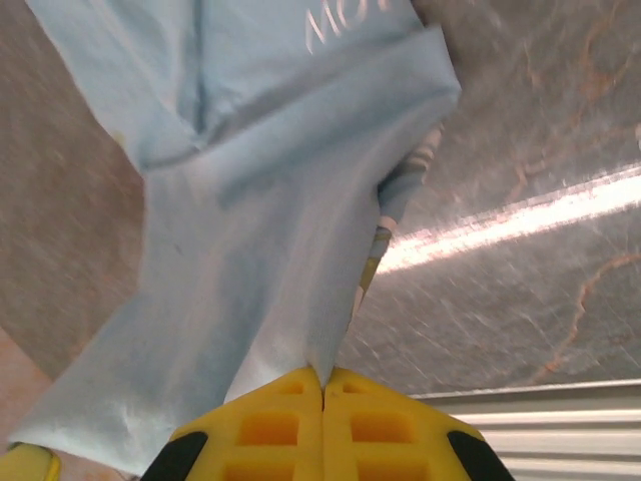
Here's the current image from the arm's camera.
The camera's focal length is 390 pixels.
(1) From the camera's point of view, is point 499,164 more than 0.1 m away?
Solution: Yep.
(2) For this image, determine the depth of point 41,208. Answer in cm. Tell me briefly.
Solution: The distance between the lens and point 41,208 is 37.9 cm.
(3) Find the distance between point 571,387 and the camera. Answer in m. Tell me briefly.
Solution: Point 571,387 lies at roughly 0.240 m from the camera.
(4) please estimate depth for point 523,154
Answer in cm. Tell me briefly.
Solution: In camera coordinates, point 523,154 has a depth of 18.8 cm.
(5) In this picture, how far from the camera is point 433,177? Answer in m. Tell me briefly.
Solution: The distance from the camera to point 433,177 is 0.211 m.
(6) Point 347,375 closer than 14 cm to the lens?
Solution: Yep.
